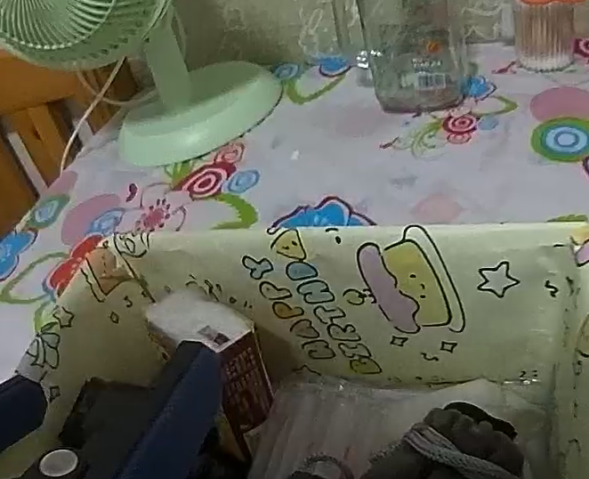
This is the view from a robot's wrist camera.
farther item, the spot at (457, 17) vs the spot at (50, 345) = the spot at (457, 17)
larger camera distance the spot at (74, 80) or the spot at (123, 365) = the spot at (74, 80)
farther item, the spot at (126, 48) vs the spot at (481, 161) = the spot at (126, 48)
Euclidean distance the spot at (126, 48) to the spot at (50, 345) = 0.291m
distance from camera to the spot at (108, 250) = 0.223m
